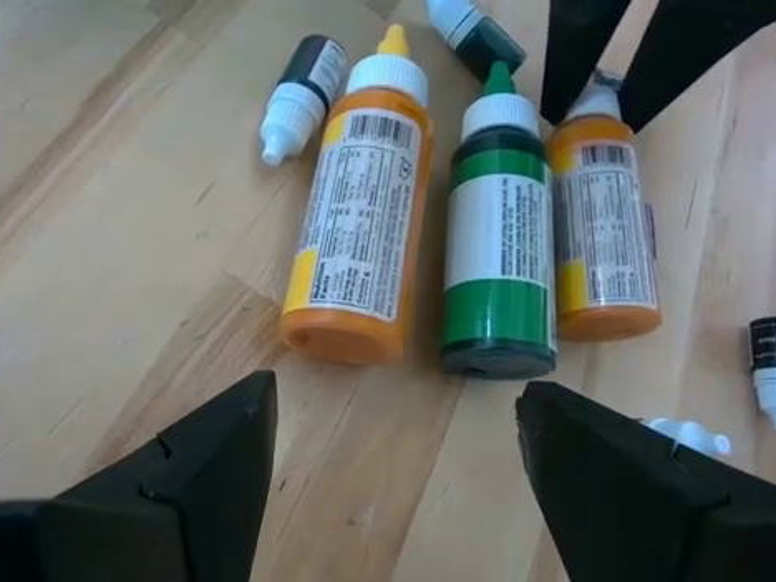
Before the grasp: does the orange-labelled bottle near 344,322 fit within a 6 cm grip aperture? yes
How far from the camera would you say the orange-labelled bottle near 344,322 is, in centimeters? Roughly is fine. 14
